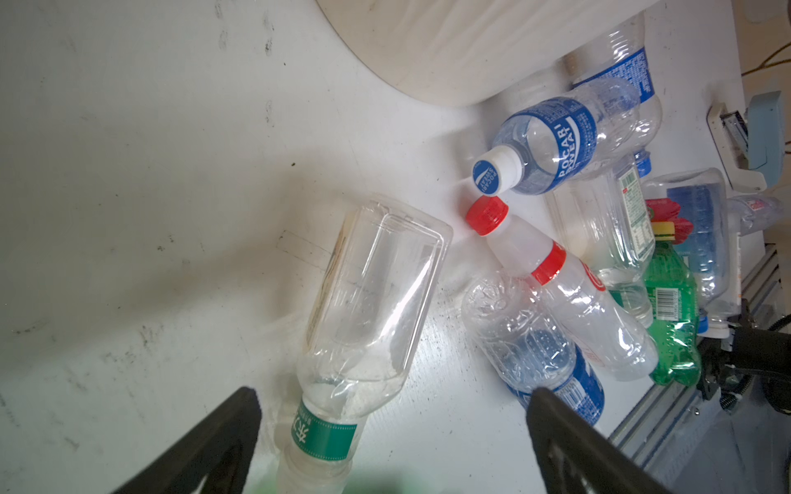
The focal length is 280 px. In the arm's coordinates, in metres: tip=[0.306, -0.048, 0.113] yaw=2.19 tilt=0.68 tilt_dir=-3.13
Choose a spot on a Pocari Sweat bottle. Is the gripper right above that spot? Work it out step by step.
Pocari Sweat bottle: at (614, 55)
Spot straight below the gripper: (352, 357)
Error right in the image: about 0.239 m
Error up in the image: about 0.220 m
Image right, in the arm's axes = (cos(yaw), sin(yaw)) = (cos(2.19), sin(2.19)) = (-0.580, 0.814)
Image up, in the arm's axes = (-sin(yaw), cos(yaw)) = (-0.814, -0.580)
Move = error right * image right + error up * image up = 0.239 * (-0.580, 0.814) + 0.220 * (-0.814, -0.580) = (-0.318, 0.067) m
Goal = tip + move = (0.306, -0.048) + (-0.318, 0.067) = (-0.012, 0.019) m
Length of the move = sqrt((-0.318)^2 + 0.067^2) = 0.325 m
Lined up (within 0.02 m)? 0.325 >= 0.02, so no
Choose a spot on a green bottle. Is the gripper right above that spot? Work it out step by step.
Green bottle: at (671, 287)
Spot straight below the gripper: (352, 357)
Error right in the image: about 0.332 m
Error up in the image: about 0.023 m
Image right, in the arm's axes = (cos(yaw), sin(yaw)) = (cos(2.19), sin(2.19)) = (-0.580, 0.814)
Image up, in the arm's axes = (-sin(yaw), cos(yaw)) = (-0.814, -0.580)
Move = error right * image right + error up * image up = 0.332 * (-0.580, 0.814) + 0.023 * (-0.814, -0.580) = (-0.211, 0.257) m
Goal = tip + move = (0.306, -0.048) + (-0.211, 0.257) = (0.095, 0.209) m
Length of the move = sqrt((-0.211)^2 + 0.257^2) = 0.333 m
Lined up (within 0.02 m)? 0.333 >= 0.02, so no
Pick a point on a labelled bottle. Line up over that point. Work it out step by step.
Labelled bottle: at (556, 139)
Spot straight below the gripper: (352, 357)
Error right in the image: about 0.138 m
Error up in the image: about 0.124 m
Image right, in the arm's axes = (cos(yaw), sin(yaw)) = (cos(2.19), sin(2.19)) = (-0.580, 0.814)
Image up, in the arm's axes = (-sin(yaw), cos(yaw)) = (-0.814, -0.580)
Move = error right * image right + error up * image up = 0.138 * (-0.580, 0.814) + 0.124 * (-0.814, -0.580) = (-0.181, 0.040) m
Goal = tip + move = (0.306, -0.048) + (-0.181, 0.040) = (0.125, -0.008) m
Length of the move = sqrt((-0.181)^2 + 0.040^2) = 0.185 m
Lined up before moving (within 0.02 m)? 0.185 >= 0.02, so no
